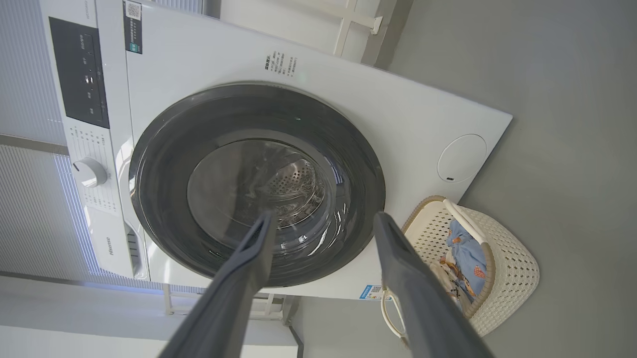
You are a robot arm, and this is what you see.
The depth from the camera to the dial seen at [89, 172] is 41 centimeters.
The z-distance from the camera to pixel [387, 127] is 44 centimeters.
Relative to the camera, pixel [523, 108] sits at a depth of 46 centimeters.
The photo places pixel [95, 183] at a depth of 43 centimeters.
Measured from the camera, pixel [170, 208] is 46 centimeters away.
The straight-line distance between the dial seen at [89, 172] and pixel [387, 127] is 53 centimeters.
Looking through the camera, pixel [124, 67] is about 35 centimeters away.
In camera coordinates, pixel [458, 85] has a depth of 65 centimeters.
